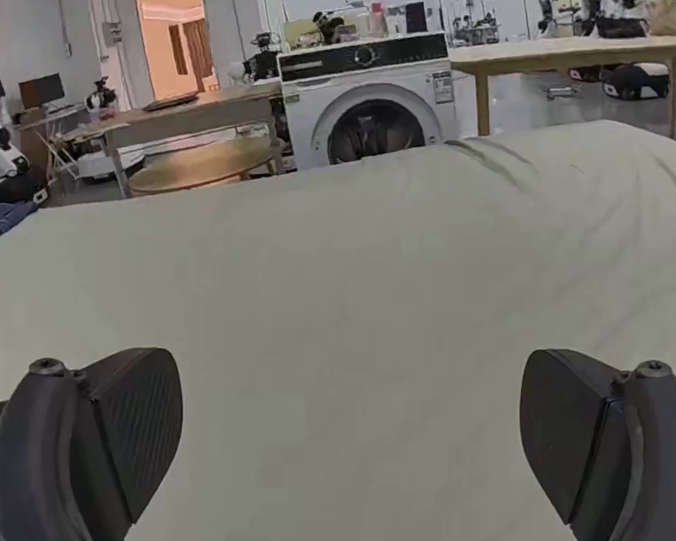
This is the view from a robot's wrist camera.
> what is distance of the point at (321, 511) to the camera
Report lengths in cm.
26.3
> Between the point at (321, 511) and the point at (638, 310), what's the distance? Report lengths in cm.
34.3
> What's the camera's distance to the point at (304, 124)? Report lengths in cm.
129.7
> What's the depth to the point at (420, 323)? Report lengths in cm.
41.9
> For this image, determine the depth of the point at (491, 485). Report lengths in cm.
25.5
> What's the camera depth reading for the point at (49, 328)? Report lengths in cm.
48.7
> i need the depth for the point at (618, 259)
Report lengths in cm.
42.0
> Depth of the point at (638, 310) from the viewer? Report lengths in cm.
34.6
